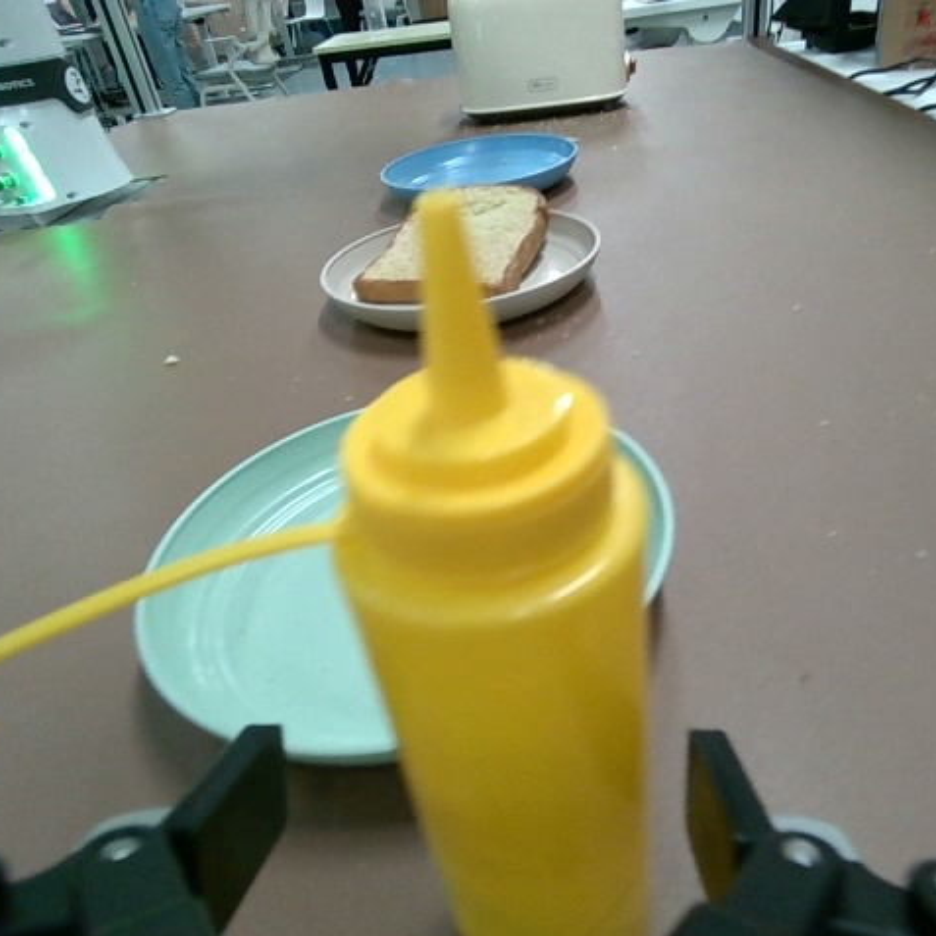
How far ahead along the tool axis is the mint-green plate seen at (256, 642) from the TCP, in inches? 4.4 in forward.
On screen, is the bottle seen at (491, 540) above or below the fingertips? The bottle seen at (491, 540) appears above the fingertips in the camera image.
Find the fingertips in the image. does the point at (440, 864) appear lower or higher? The point at (440, 864) is lower in the image.
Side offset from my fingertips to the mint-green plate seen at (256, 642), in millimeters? It's 92 mm left.
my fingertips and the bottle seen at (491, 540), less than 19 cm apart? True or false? True
